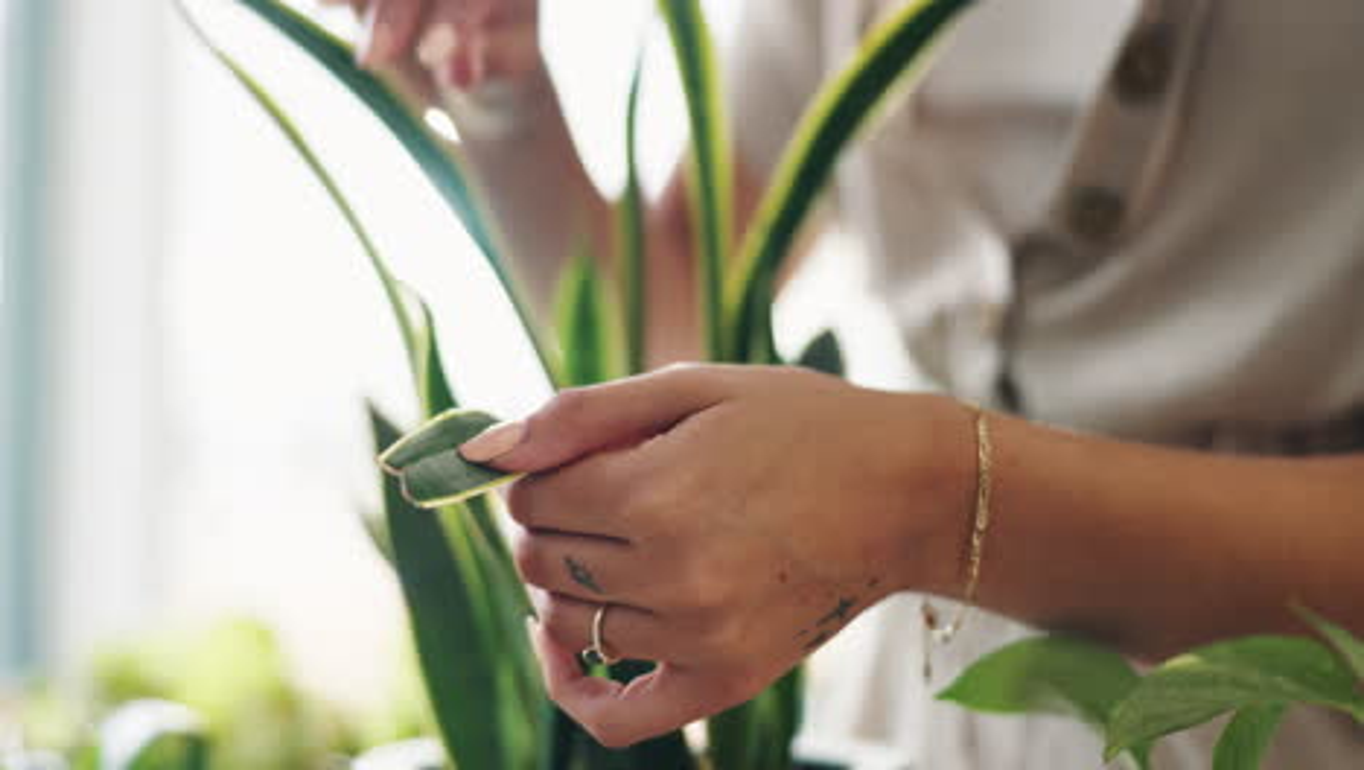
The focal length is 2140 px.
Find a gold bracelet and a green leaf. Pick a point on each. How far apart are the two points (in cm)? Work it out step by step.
Gold bracelet: pixel (971, 549), depth ~ 54.6 cm
Green leaf: pixel (633, 240), depth ~ 60.7 cm
Gap in the image plane ~ 12.1 cm
Depth gap = 60.7 - 54.6 = 6.1 cm
Total distance = sqrt(gap in the image plane**2 + depth gap**2) = sqrt(12.1**2 + 6.1**2) = 13.6 cm
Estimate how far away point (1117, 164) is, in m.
0.71
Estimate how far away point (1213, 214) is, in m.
0.71
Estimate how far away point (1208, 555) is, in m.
0.59
